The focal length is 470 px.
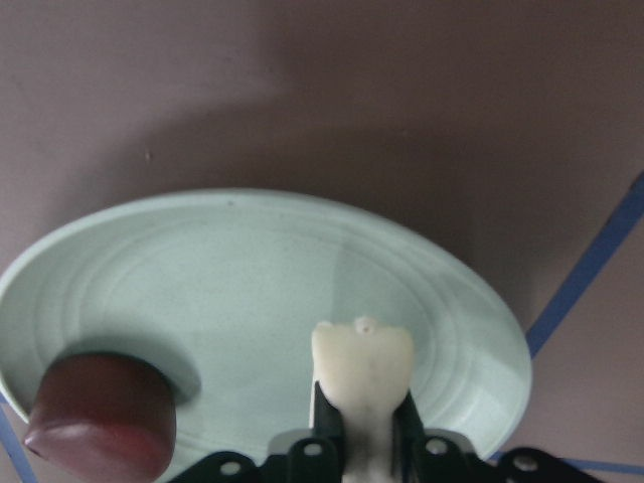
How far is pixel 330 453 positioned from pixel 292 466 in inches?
0.40

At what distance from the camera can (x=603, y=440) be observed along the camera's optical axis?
236mm

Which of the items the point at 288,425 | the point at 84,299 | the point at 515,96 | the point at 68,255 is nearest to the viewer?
the point at 515,96

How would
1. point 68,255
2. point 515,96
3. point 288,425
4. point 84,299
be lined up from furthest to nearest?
point 288,425 → point 84,299 → point 68,255 → point 515,96

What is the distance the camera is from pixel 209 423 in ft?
0.748

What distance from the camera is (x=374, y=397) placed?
13.8cm

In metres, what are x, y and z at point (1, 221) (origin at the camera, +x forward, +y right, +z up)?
(0.156, -0.109, 0.006)

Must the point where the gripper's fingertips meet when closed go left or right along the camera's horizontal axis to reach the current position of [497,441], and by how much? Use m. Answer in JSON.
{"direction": "right", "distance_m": 0.057}

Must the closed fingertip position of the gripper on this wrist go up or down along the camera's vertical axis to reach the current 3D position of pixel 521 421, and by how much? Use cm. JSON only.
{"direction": "down", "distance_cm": 2.9}

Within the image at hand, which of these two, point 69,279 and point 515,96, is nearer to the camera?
point 515,96

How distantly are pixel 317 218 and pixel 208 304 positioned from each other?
6.0 centimetres

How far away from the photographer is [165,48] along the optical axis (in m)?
0.118

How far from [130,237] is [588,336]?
176 mm

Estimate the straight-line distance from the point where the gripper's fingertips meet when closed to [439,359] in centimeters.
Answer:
4.6

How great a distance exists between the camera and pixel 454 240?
0.156 meters

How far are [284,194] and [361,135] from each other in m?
0.030

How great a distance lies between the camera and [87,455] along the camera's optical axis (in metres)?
0.173

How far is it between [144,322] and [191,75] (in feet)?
0.336

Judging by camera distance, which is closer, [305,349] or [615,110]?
[615,110]

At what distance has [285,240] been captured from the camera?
154 mm

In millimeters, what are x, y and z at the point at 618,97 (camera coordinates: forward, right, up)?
(123, 77, 38)

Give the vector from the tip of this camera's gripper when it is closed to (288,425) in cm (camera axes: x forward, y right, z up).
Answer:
(6.6, -3.0, -3.1)

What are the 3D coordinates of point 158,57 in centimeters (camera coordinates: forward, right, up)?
(12.0, -4.3, 4.7)

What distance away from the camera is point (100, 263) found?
0.159 m

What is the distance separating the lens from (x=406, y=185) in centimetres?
14.2

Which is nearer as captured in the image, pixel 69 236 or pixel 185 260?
pixel 69 236

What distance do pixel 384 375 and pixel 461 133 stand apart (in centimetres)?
7.4
